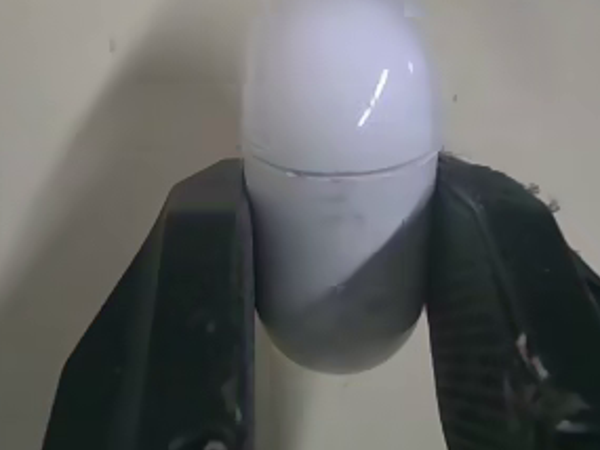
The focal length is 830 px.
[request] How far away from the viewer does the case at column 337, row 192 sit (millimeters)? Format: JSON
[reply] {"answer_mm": 77}
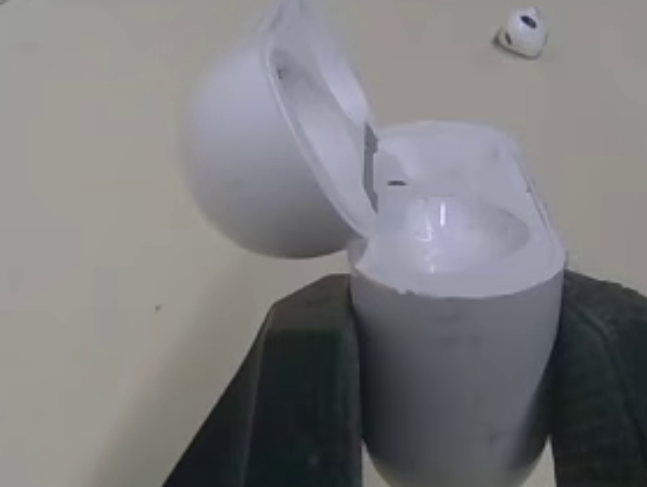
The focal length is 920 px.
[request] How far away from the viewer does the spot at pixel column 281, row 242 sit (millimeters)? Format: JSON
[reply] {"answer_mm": 88}
